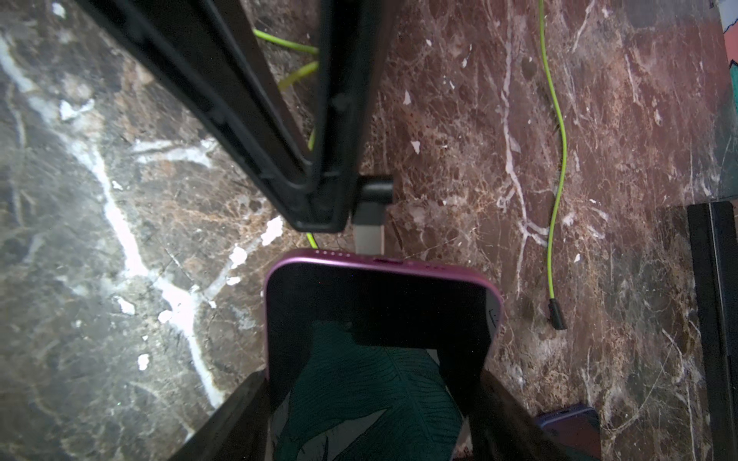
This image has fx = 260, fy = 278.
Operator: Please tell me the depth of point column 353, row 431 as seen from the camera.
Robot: It's roughly 3.5 inches from the lens.
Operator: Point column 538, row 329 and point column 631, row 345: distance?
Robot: That's roughly 4.7 inches.
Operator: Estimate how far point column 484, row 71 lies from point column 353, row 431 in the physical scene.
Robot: It's about 8.5 inches.
